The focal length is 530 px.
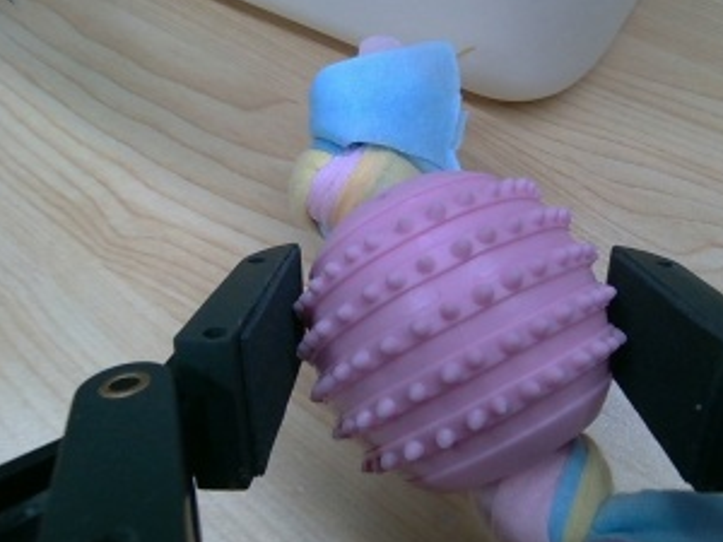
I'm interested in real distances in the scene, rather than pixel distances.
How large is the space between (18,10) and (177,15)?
2.70 inches

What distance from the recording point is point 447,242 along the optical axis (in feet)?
0.261

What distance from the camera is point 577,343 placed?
7.8 centimetres

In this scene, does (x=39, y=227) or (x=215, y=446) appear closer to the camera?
(x=215, y=446)

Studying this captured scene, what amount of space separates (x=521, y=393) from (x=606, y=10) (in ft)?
0.440

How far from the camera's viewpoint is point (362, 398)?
0.082 meters

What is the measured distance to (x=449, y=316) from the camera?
0.075 m

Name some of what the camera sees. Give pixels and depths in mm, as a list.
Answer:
- pink studded ball (461, 326): 76 mm

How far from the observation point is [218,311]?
0.079 meters

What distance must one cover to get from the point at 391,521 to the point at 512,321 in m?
0.078

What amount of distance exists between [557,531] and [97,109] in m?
0.204

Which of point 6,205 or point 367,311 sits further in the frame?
point 6,205

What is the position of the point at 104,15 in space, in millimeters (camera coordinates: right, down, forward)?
(-105, -106, 225)

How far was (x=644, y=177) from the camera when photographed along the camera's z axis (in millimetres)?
164

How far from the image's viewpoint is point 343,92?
0.338 feet

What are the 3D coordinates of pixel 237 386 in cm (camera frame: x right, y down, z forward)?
(-1.6, 1.6, 7.3)

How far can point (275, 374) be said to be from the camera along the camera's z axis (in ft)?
0.283

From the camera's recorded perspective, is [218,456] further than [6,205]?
No
